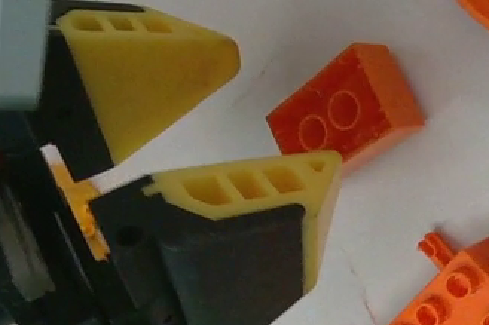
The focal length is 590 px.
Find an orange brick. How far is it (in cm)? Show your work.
Location: (355, 109)
Edge pixels: (280, 147), (404, 77)
Apparent size = sqrt((404 - 280)^2 + (147 - 77)^2) = 142 px
Real size: about 5.1 cm
Distance from the camera = focal length * real size / apparent size = 590 * 5.1 / 142 = 21.2 cm
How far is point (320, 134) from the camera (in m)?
0.210
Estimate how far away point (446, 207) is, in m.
0.200
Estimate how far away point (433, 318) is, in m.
0.190
